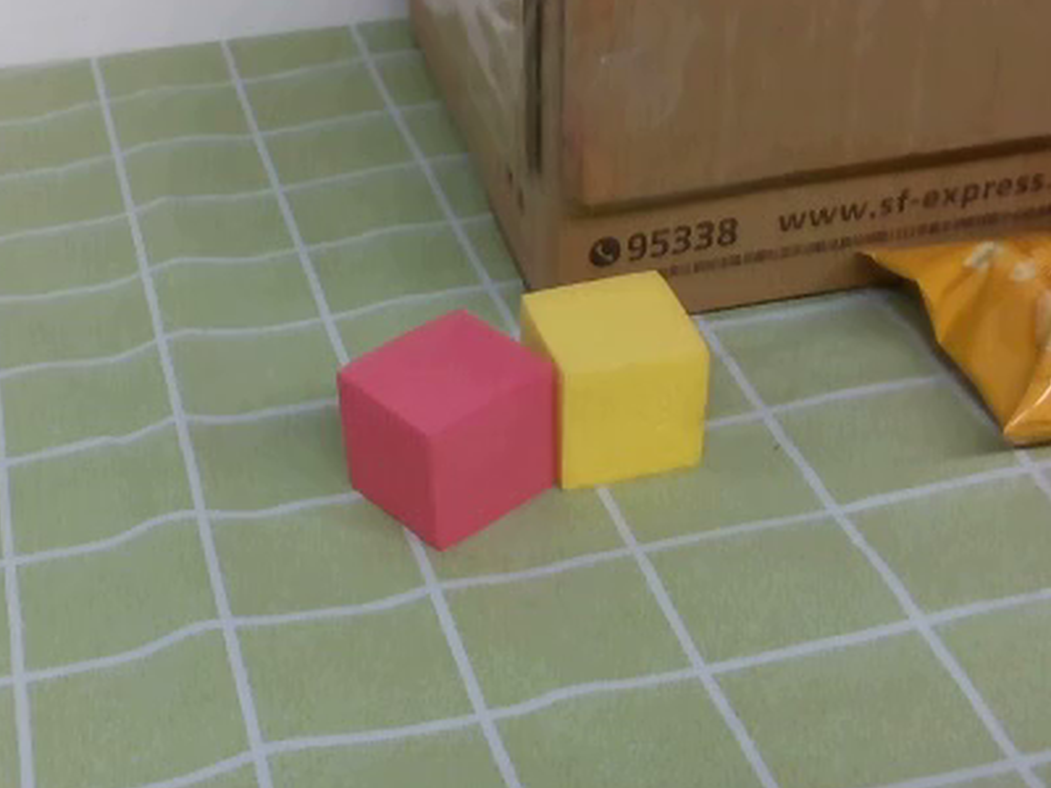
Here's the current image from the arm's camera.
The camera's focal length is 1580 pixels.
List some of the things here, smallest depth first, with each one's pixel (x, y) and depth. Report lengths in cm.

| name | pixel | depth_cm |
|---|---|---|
| red cube | [447, 426] | 35.3 |
| yellow cube | [631, 363] | 36.4 |

